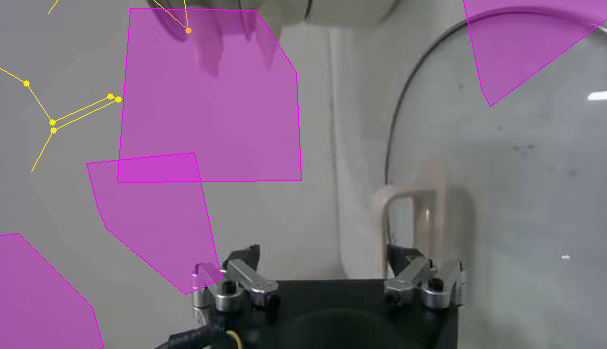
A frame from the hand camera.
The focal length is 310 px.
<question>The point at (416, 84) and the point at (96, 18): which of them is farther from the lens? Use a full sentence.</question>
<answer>Ranking the point at (416, 84) and the point at (96, 18) by depth, the farther comes out as the point at (96, 18).</answer>
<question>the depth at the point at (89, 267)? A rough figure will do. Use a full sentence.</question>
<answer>The estimated depth of the point at (89, 267) from the camera is 617 mm.</answer>
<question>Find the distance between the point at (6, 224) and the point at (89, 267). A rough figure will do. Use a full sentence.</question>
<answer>The Euclidean distance from the point at (6, 224) to the point at (89, 267) measures 165 mm.</answer>
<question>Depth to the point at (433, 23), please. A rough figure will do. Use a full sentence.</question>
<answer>From where the picture was taken, the point at (433, 23) is about 242 mm away.</answer>
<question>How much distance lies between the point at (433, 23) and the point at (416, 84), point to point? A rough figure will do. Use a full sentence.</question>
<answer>The point at (416, 84) lies at a distance from the point at (433, 23) of about 53 mm.</answer>
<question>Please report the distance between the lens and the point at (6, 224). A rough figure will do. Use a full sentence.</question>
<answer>The estimated depth of the point at (6, 224) from the camera is 584 mm.</answer>
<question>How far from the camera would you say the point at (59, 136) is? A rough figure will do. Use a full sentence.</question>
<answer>In this image, the depth of the point at (59, 136) is roughly 569 mm.</answer>
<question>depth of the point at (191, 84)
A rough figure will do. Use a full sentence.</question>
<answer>The range from the camera to the point at (191, 84) is 582 mm.</answer>
